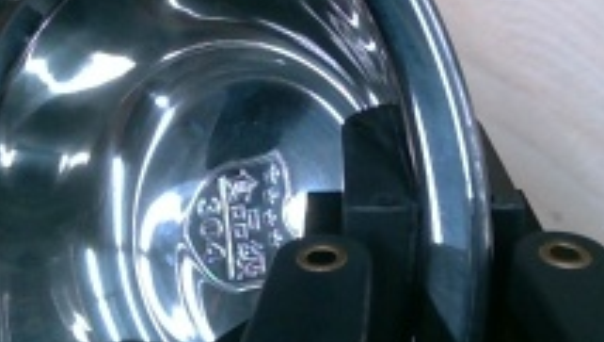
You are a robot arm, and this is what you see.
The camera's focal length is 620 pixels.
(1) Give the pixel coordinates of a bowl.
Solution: (153, 156)
